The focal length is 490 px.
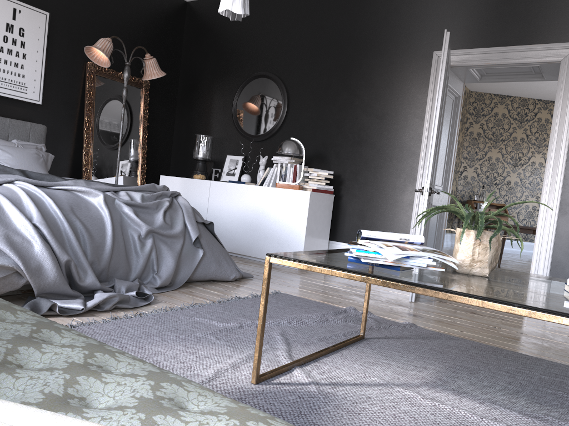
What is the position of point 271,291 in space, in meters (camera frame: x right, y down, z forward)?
(-0.10, 0.57, 4.12)

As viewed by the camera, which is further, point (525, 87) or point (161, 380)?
point (525, 87)

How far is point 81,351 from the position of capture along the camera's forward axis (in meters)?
1.01

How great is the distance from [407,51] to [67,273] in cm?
425

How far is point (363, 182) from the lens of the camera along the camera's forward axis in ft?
18.8

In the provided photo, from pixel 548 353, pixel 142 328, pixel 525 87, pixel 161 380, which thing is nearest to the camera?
pixel 161 380

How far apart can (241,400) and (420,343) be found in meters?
1.51

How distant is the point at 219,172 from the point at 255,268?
2185 millimetres

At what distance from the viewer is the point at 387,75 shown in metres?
5.60

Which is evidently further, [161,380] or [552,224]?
[552,224]

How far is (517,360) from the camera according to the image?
9.51ft

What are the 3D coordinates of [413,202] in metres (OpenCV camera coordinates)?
(1.41, -0.22, 5.41)

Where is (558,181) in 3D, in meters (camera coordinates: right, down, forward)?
(2.56, -0.39, 4.61)

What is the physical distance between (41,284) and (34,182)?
2.88ft

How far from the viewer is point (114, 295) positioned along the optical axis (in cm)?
296

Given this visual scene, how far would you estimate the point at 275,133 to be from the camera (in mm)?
6440

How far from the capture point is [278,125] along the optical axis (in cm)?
637

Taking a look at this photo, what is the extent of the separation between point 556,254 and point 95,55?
5.32 metres

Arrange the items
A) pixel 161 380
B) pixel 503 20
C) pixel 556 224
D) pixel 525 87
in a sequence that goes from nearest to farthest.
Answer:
pixel 161 380
pixel 556 224
pixel 503 20
pixel 525 87

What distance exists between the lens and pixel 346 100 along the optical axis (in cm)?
588

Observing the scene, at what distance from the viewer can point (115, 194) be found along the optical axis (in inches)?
152

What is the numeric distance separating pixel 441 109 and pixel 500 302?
3.49 metres

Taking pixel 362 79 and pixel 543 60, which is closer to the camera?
pixel 543 60
